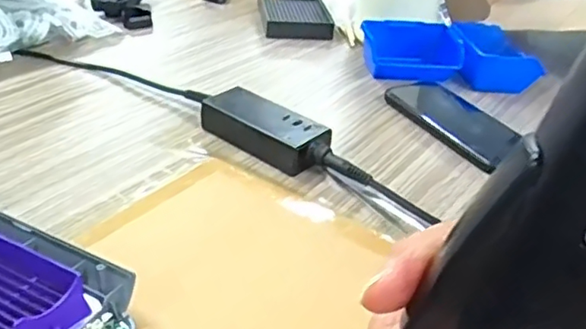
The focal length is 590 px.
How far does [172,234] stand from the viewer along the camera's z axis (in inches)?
16.56

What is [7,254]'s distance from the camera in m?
0.36

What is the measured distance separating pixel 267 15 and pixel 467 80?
12.04 inches

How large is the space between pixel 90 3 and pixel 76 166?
41.0 centimetres

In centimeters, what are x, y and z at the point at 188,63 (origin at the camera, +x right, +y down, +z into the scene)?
(-13.0, -12.6, 73.4)

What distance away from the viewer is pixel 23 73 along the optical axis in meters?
0.64

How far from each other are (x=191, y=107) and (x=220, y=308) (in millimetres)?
273

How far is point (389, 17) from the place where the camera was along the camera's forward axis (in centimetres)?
77.6

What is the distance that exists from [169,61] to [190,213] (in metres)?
0.35

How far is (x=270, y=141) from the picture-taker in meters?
0.51

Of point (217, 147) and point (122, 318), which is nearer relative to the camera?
point (122, 318)

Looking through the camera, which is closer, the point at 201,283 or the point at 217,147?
the point at 201,283

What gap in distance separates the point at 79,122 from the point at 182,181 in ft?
0.51

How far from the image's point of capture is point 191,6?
2.904ft

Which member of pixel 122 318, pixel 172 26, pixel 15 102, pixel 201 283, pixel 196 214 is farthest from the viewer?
pixel 172 26

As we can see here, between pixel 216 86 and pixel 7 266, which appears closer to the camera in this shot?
pixel 7 266

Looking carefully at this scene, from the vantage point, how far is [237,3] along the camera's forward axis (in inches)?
36.09

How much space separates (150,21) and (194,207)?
42.6 centimetres

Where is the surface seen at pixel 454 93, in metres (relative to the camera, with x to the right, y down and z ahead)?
(0.182, -0.080, 0.675)

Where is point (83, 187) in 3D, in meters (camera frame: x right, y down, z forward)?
(-0.165, 0.018, 0.463)

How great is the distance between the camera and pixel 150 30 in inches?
30.90

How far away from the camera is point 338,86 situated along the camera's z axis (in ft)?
2.29

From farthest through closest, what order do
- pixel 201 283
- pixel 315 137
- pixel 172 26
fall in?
pixel 172 26 > pixel 315 137 > pixel 201 283
